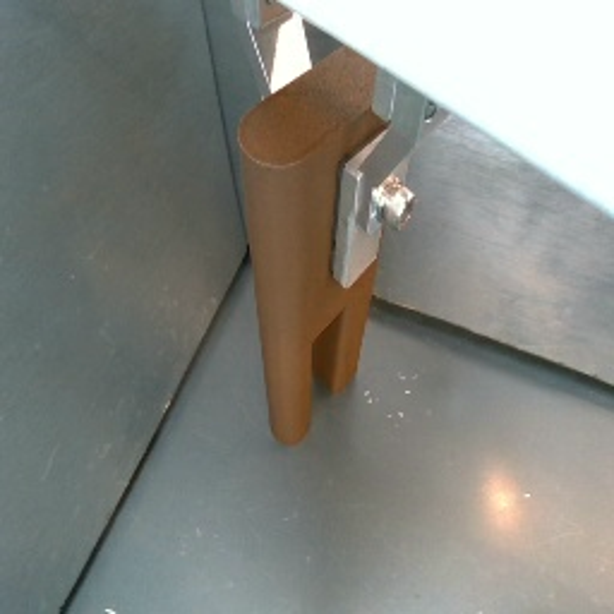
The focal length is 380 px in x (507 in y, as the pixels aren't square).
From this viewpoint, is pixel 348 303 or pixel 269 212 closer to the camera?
pixel 269 212

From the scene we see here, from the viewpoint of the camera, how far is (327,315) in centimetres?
17.8

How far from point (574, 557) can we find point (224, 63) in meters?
0.317

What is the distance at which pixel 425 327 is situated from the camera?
25.7 cm

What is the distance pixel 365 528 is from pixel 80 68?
0.827 feet

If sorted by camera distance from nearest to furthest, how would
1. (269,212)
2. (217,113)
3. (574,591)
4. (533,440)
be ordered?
(269,212) < (574,591) < (533,440) < (217,113)

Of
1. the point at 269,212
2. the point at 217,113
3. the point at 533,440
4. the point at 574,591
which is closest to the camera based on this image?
the point at 269,212

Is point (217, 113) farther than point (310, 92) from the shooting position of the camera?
Yes

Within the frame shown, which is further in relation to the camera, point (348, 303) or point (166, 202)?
point (166, 202)

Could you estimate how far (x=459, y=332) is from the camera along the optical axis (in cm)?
25.3

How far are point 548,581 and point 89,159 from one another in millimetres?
296

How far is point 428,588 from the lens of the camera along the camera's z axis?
0.185 metres

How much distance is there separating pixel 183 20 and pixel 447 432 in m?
0.276

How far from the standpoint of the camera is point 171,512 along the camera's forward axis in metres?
0.205

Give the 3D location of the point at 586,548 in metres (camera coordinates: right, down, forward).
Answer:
(0.148, 0.092, 0.192)

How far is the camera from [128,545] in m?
0.197

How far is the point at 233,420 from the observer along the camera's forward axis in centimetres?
22.9

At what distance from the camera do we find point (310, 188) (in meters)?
0.127

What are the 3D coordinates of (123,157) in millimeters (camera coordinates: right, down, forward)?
(-107, -69, 226)

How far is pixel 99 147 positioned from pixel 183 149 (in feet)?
0.179

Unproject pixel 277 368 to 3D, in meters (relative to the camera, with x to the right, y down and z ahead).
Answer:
(-0.011, 0.021, 0.181)

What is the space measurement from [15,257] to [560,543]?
0.972 ft

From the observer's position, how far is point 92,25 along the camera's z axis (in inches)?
8.80
